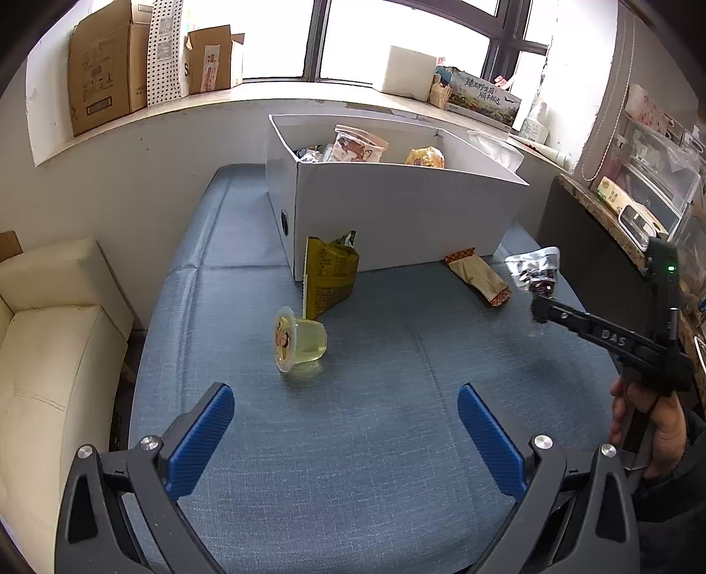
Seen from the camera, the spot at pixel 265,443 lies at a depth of 16.2 centimetres.
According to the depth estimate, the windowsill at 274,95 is 38.6 centimetres from the camera.
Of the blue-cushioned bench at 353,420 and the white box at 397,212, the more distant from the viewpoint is the white box.
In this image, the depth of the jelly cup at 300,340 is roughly 18.6 centimetres.
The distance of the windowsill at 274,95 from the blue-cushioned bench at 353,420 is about 54.2 centimetres.
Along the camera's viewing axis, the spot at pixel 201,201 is 34.7 centimetres out.
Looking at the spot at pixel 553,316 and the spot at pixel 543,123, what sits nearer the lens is the spot at pixel 553,316.
